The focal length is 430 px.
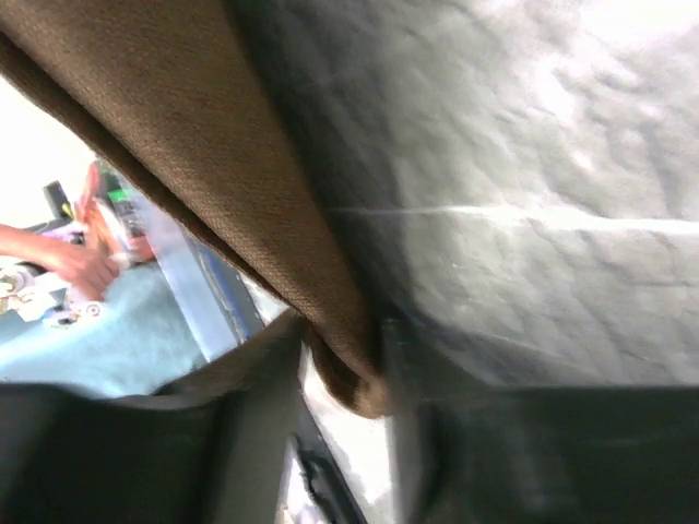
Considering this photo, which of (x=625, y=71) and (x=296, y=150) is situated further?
(x=296, y=150)

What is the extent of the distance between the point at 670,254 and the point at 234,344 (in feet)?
1.377

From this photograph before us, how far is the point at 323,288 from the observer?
0.412ft

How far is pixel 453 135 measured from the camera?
9.4cm

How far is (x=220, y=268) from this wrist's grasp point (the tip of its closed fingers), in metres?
0.226

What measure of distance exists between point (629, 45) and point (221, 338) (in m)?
0.509

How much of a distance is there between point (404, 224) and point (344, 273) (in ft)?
0.083

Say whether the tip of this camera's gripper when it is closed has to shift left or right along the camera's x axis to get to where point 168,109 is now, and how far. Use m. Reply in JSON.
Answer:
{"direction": "left", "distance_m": 0.036}

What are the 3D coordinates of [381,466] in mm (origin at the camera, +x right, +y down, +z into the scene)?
(13, 110, 227)

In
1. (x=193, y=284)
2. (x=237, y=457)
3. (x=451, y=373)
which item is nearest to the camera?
(x=237, y=457)

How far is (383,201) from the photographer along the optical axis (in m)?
0.126

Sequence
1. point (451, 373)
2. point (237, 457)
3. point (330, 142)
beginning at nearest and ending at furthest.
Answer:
point (237, 457) → point (451, 373) → point (330, 142)

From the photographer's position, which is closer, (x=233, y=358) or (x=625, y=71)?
(x=625, y=71)

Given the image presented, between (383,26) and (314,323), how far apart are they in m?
0.083

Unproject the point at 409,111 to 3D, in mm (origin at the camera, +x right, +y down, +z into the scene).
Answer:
(12, -35, 103)

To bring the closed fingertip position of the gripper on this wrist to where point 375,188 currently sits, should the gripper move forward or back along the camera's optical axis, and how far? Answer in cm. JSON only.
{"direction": "back", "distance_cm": 2.3}

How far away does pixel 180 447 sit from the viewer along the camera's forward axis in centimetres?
4.9

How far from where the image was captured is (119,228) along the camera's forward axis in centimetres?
91.7

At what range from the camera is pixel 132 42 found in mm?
87

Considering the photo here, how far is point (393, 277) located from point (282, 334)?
44 mm

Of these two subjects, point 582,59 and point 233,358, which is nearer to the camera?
point 582,59

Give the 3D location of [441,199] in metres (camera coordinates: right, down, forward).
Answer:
(0.021, -0.015, 0.106)

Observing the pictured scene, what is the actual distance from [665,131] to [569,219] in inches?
0.87

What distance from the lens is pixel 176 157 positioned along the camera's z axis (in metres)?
0.096

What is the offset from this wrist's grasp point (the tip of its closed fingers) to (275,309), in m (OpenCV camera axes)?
(-0.047, 0.013, 0.122)

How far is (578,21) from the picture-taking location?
65 millimetres

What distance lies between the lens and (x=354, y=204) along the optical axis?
0.458ft
